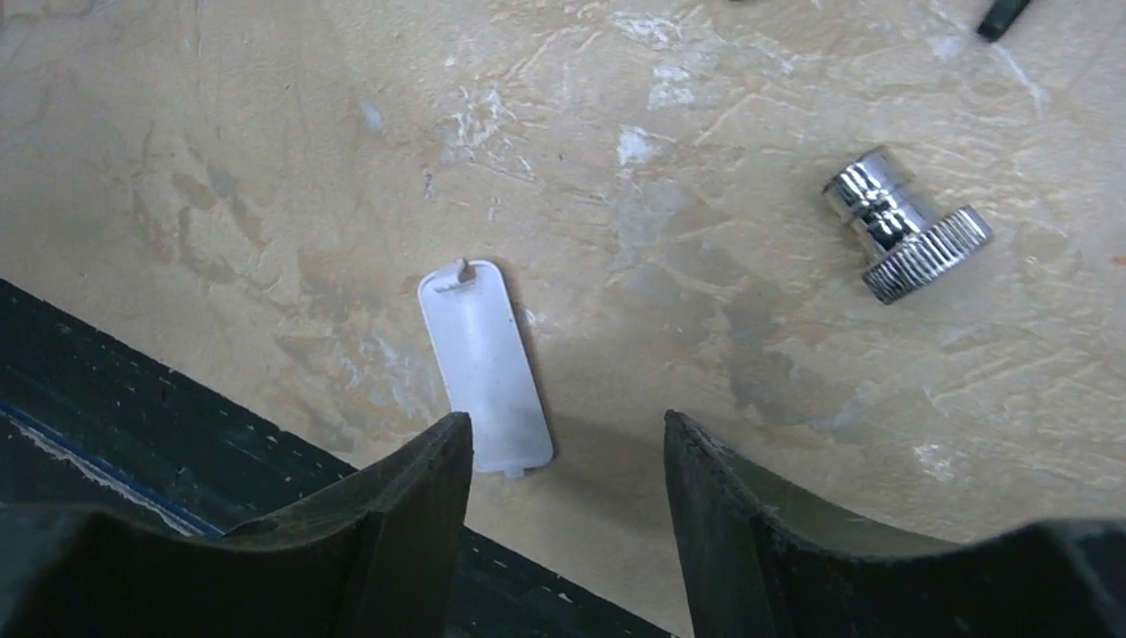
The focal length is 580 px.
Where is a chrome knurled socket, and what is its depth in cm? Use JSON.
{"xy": [916, 239], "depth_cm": 10.8}
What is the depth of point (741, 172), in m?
0.14
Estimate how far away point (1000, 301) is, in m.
0.12
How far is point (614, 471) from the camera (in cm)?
16.1
